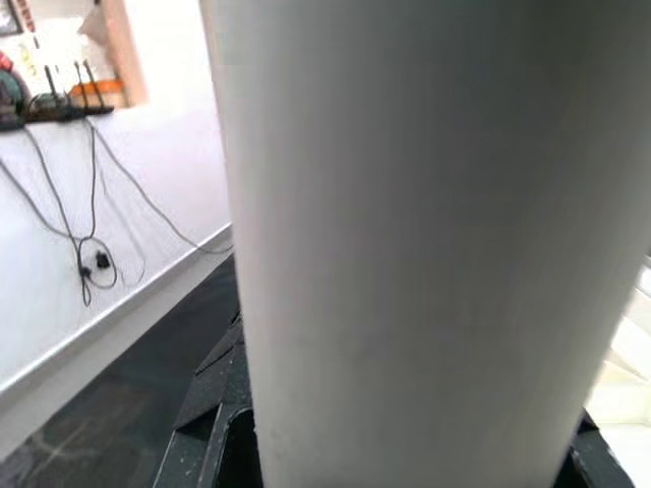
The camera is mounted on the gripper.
How far is the spot at (487,403) from me, looking through this camera, in m? Digits only.
=> 0.053
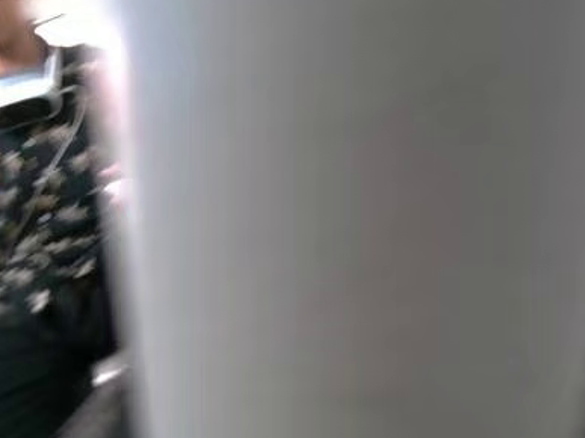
How far is the spot at (295,200) from me, looking through this camera, in m? Digits only.
=> 0.059
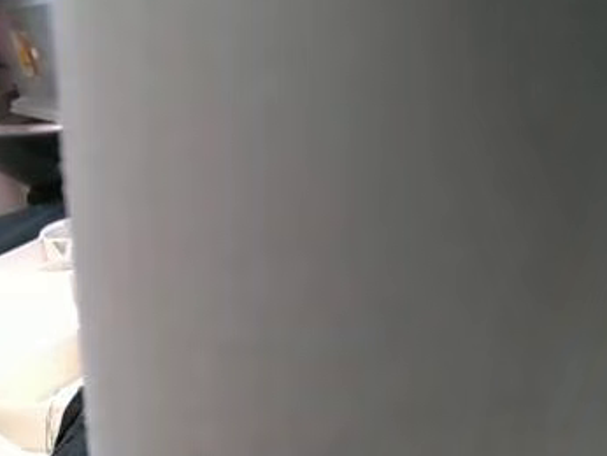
How far is the spot at (220,58) from me, looking through this camera, in m? Digits only.
=> 0.046
